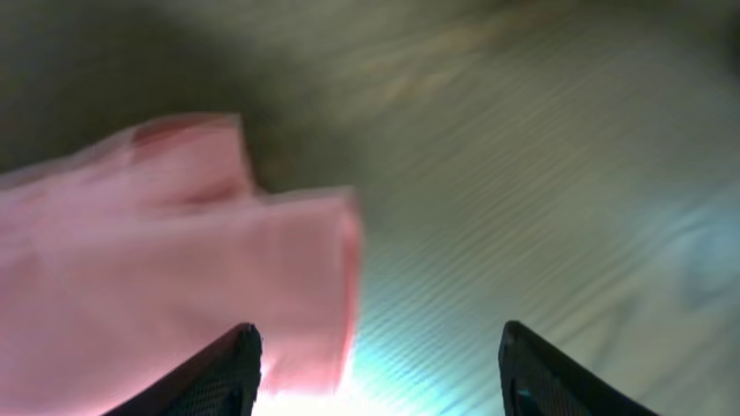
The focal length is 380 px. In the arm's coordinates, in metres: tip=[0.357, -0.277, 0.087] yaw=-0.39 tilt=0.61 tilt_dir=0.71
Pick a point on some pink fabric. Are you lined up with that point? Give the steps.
Pink fabric: at (155, 255)
Where the gripper would land, going straight down: (313, 292)
Error right in the picture ≈ -0.069 m
Error up in the picture ≈ 0.018 m
Picture right, in the arm's axes = (cos(yaw), sin(yaw)) = (cos(-0.39), sin(-0.39)) = (0.925, -0.380)
Picture up, in the arm's axes = (-sin(yaw), cos(yaw)) = (0.380, 0.925)
Move = error right * picture right + error up * picture up = -0.069 * (0.925, -0.380) + 0.018 * (0.380, 0.925) = (-0.057, 0.043) m
Goal = tip + move = (0.357, -0.277) + (-0.057, 0.043) = (0.300, -0.234) m
Distance to move = sqrt((-0.057)^2 + 0.043^2) = 0.071 m
Lined up (within 0.02 m)? 0.071 >= 0.02, so no
